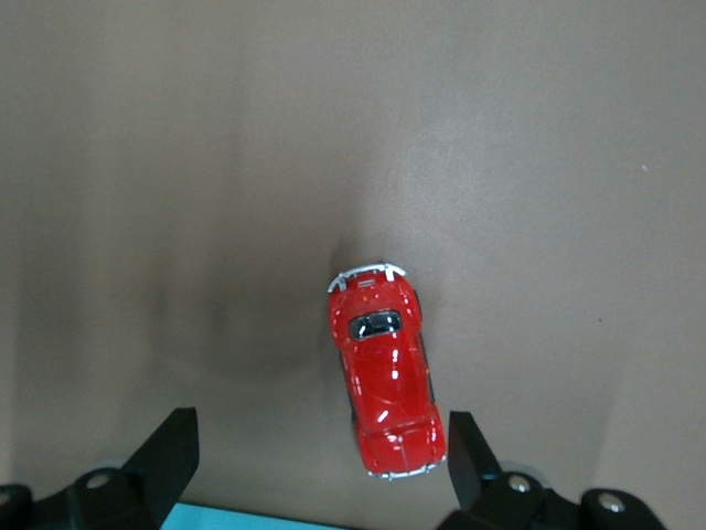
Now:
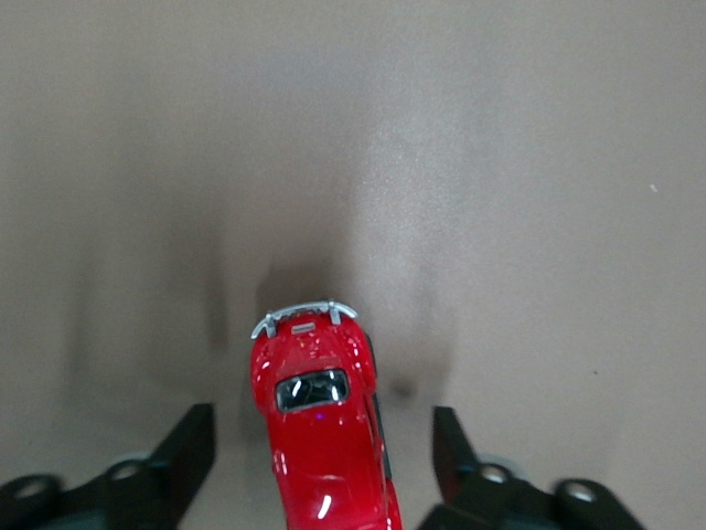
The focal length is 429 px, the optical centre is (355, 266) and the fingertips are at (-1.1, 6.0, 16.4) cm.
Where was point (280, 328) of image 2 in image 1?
[349, 283]
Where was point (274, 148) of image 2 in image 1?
[339, 151]
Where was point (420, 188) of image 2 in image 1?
[452, 176]
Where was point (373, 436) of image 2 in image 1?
[420, 361]
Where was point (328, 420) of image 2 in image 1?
[387, 347]
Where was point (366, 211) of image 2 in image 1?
[411, 196]
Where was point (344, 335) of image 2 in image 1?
[397, 288]
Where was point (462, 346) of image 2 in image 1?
[488, 298]
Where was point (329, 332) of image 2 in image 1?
[385, 286]
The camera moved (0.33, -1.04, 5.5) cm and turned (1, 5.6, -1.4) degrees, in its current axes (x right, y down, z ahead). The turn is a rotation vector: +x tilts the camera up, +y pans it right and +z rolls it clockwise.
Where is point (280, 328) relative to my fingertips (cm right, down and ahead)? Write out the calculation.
Same point in image 1: (349, 283)
Lens distortion: small
Corrected for the turn = (349, 283) rotated by (-1, -5.6, 1.4) degrees = (306, 290)
Parallax in y = 290 - 328 = -38 px
Pixels from centre = 290 - 266 = 24 px
Depth = (focal length * move down - pixels from centre * move ahead) / parallax = (429 * (-1.04) - 24 * 5.5) / (-38) = (-446.16 - 132) / (-38) = -578.16 / (-38) = 15.2 cm
Right of the camera = (x - centre x) * depth / focal length = (280 - 355) * 15.2 / 429 = -2.7 cm
Down from the camera = (y - centre y) * depth / focal length = (328 - 266) * 15.2 / 429 = 2.2 cm
From the fingertips = (right, down, depth) - fingertips = (-2.7, 2.2, 15.2) - (-1.1, 6.0, 16.4) = (-1.6, -3.8, -1.2) cm
Is that point where the fingertips would close? no
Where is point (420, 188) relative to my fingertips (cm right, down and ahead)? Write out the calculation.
Same point in image 1: (452, 176)
Lens distortion: small
Corrected for the turn = (452, 176) rotated by (-1, -5.6, 1.4) degrees = (411, 187)
Parallax in x = 411 - 420 = -9 px, too small to triangulate
Depth by eye: about 16.8 cm
Right of the camera = (x - centre x) * depth / focal length = (420 - 355) * 16.8 / 429 = 2.5 cm
Down from the camera = (y - centre y) * depth / focal length = (188 - 266) * 16.8 / 429 = -3.1 cm
From the fingertips = (right, down, depth) - fingertips = (2.5, -3.1, 16.8) - (-1.1, 6.0, 16.4) = (3.6, -9.1, 0.4) cm
Is that point where the fingertips would close? no
